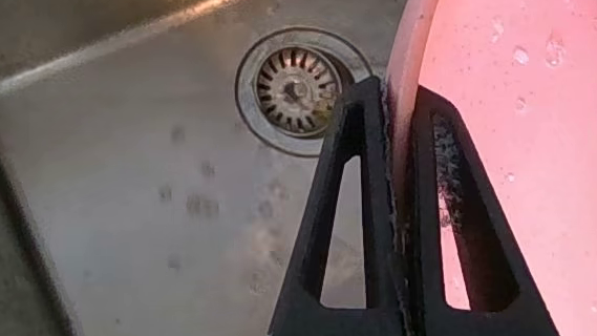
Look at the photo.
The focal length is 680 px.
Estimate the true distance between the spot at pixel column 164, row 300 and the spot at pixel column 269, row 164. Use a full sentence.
The segment joining the spot at pixel column 164, row 300 and the spot at pixel column 269, row 164 has a length of 132 millimeters.

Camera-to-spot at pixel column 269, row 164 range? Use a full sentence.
Relative to the camera, the spot at pixel column 269, row 164 sits at a depth of 550 millimeters.

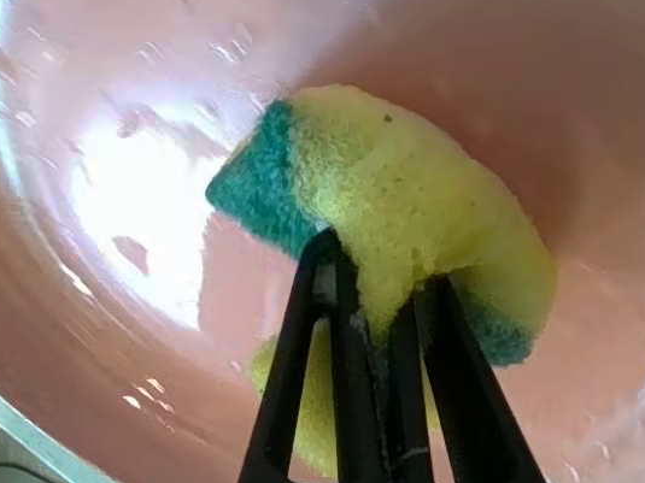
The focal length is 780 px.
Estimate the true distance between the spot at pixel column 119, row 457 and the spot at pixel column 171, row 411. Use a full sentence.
The segment joining the spot at pixel column 119, row 457 and the spot at pixel column 171, row 411 has a length of 19 millimeters.

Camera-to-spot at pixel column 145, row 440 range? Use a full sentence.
Relative to the camera, the spot at pixel column 145, row 440 sits at a depth of 211 millimeters.

